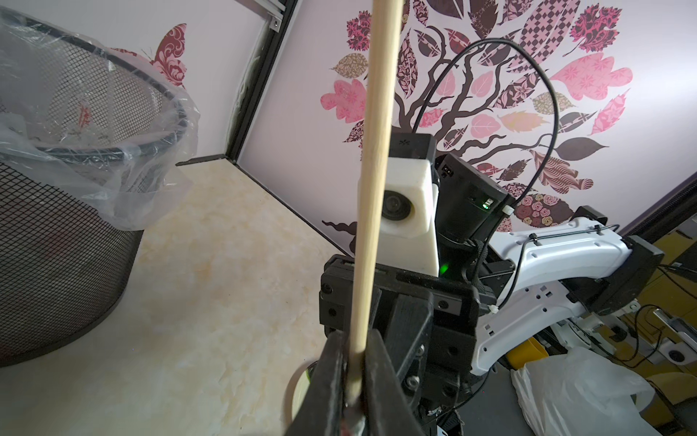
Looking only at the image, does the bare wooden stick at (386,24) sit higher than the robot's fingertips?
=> yep
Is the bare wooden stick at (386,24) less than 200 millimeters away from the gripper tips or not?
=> yep
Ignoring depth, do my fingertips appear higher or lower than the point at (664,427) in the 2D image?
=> higher
